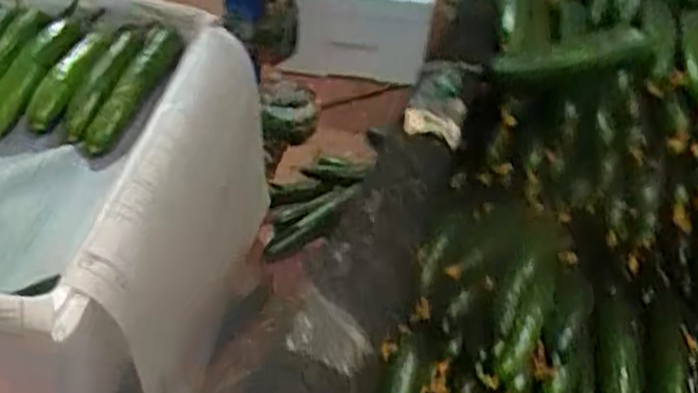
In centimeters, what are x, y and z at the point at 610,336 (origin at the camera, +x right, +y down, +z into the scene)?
(22.4, 12.0, 66.1)

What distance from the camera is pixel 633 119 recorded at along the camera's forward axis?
659 millimetres

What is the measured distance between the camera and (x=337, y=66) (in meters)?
1.146

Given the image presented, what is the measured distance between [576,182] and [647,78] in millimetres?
108

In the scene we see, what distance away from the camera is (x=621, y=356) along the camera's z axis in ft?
2.119

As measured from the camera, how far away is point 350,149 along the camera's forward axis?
1.214 m

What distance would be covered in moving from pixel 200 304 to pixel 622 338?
1.993 ft

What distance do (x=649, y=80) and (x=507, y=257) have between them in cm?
19.4

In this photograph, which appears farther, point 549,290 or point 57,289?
point 549,290

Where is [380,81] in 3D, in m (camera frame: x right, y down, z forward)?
(0.049, -0.183, 1.238)

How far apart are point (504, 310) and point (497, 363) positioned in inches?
1.62

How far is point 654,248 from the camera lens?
69.8cm

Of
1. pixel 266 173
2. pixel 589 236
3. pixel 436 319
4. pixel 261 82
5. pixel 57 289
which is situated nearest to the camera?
pixel 57 289

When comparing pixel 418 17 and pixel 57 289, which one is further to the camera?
pixel 418 17

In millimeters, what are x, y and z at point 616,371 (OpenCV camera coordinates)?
(221, 145, 638)

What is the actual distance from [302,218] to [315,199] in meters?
0.037

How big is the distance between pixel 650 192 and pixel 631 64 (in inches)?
4.35

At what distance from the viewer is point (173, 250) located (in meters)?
1.072

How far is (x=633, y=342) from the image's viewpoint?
0.668 metres

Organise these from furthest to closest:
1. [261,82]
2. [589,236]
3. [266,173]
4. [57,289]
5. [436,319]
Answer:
[266,173] → [261,82] → [589,236] → [436,319] → [57,289]

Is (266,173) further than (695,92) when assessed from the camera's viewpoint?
Yes

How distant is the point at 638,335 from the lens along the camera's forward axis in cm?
67.3

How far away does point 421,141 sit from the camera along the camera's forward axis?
52.3 centimetres
